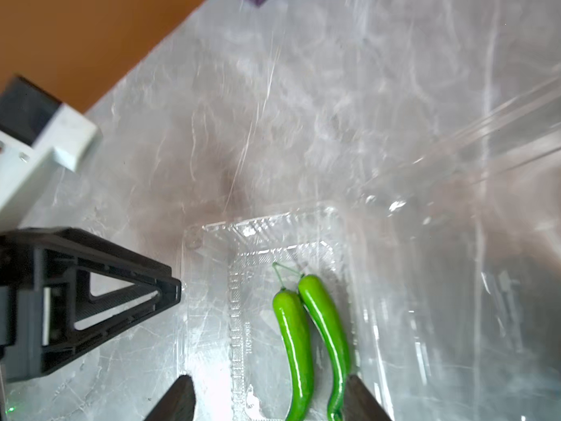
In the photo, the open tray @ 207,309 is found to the left of the gripper.
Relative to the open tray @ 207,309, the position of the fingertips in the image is lower.
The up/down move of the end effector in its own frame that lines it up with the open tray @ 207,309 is 8.2 centimeters down.
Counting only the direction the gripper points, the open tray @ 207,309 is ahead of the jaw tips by 13.6 centimeters.
